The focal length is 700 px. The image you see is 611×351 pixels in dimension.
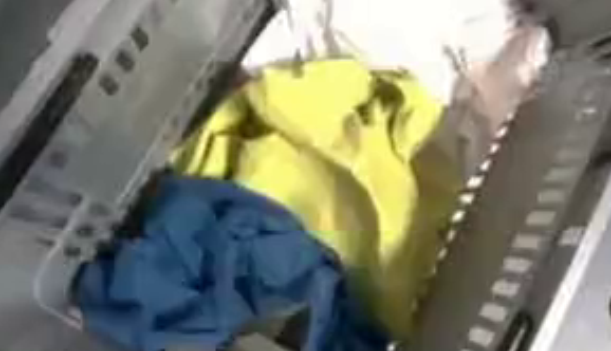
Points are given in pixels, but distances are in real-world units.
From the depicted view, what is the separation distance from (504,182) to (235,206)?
0.627 ft

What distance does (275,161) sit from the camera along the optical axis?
0.504 meters

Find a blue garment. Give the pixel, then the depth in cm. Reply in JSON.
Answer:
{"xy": [227, 275], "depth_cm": 48.6}

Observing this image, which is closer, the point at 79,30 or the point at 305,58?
the point at 79,30

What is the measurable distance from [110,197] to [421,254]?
0.220 meters

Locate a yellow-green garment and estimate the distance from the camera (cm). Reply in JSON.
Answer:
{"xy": [341, 161], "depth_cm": 47.8}

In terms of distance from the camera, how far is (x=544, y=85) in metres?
0.524

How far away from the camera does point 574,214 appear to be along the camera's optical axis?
0.384 m

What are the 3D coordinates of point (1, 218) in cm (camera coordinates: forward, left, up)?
(38.7, 15.0, -2.1)

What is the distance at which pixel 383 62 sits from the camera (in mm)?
544

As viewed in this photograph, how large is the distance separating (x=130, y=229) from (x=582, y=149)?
32.9 centimetres

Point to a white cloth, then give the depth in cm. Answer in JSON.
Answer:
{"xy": [417, 1], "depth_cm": 54.1}

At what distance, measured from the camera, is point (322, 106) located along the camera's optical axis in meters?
0.495

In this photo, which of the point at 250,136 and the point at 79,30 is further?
the point at 250,136

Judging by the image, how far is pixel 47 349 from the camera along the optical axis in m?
0.409

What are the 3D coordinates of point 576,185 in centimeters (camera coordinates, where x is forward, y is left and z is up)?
(39.7, -16.2, -0.6)

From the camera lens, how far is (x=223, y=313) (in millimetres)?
476

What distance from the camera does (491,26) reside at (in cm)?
53.8

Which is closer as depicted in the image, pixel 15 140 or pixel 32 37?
pixel 15 140

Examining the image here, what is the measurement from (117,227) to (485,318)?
0.273m
